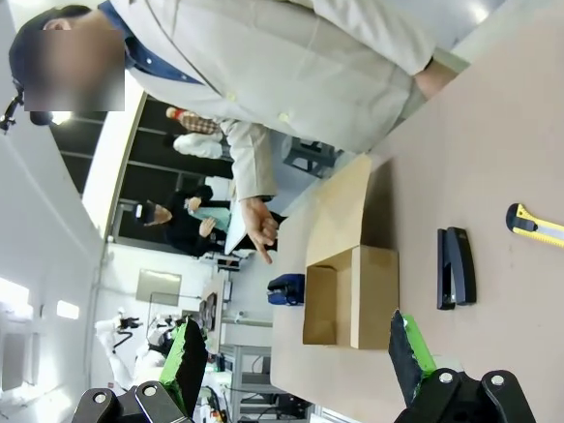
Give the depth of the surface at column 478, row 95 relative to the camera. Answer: The camera is 47.9 cm from the surface at column 478, row 95.
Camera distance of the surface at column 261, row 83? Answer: The depth is 66.5 cm.
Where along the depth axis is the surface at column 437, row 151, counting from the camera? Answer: About 56.5 cm.
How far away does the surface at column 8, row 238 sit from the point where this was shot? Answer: Estimated at 211.4 cm.
